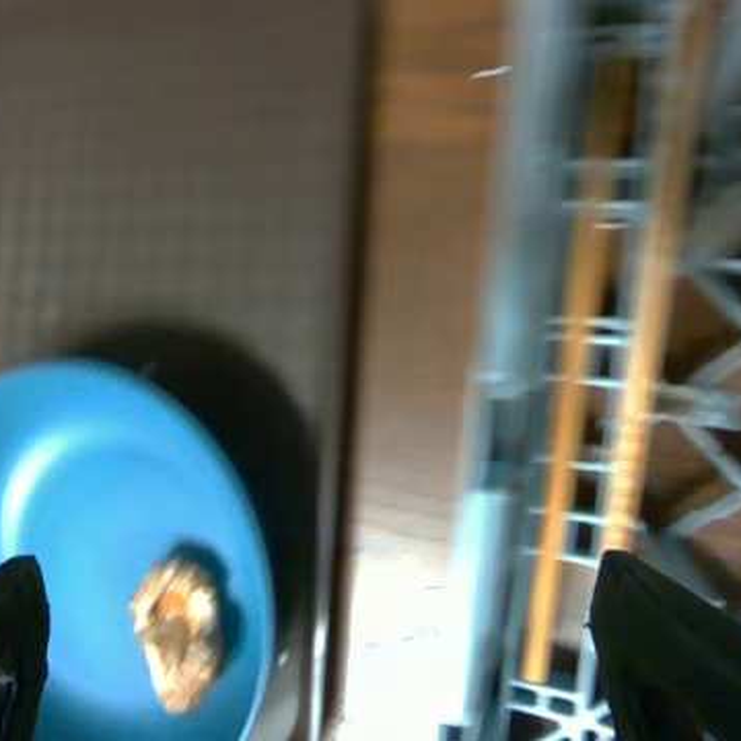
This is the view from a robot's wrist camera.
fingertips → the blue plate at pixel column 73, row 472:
27.3 centimetres
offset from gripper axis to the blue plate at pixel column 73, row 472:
left 12.8 centimetres and down 11.6 centimetres
